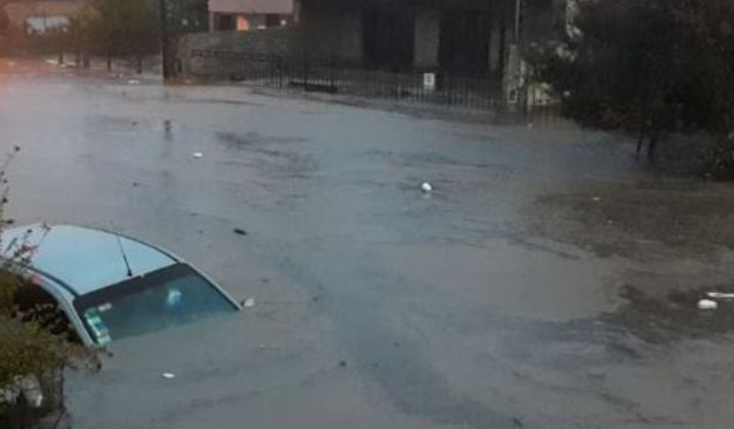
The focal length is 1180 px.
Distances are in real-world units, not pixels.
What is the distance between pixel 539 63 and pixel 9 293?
15913 mm

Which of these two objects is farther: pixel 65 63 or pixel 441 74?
pixel 65 63

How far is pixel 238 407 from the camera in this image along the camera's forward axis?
9262 millimetres

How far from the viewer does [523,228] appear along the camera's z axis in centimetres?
1665

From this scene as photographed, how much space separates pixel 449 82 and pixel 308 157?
37.5ft

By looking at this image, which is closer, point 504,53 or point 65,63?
point 504,53

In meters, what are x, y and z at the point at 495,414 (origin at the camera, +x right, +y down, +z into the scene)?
(1.00, 1.57, 9.41)

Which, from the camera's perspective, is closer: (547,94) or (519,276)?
(519,276)

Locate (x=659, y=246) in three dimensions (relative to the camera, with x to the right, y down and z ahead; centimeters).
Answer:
(371, 41, 1560)

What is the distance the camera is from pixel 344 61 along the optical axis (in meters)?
39.6

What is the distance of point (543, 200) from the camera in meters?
18.7

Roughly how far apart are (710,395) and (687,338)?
5.45ft

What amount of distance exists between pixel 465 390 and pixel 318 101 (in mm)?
23350

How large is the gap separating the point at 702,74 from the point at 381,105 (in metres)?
12.4

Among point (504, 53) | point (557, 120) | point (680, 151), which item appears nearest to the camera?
point (680, 151)

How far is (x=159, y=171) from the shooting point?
21046 mm

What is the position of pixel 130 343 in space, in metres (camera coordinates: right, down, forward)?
(-2.00, 1.10, 9.86)

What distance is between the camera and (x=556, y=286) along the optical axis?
13.5 m

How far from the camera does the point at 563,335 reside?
1157cm

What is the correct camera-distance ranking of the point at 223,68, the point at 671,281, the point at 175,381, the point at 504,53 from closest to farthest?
the point at 175,381 < the point at 671,281 < the point at 504,53 < the point at 223,68

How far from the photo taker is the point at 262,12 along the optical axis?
1668 inches

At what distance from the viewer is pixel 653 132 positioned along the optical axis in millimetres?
21430

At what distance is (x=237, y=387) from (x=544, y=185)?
36.8 ft
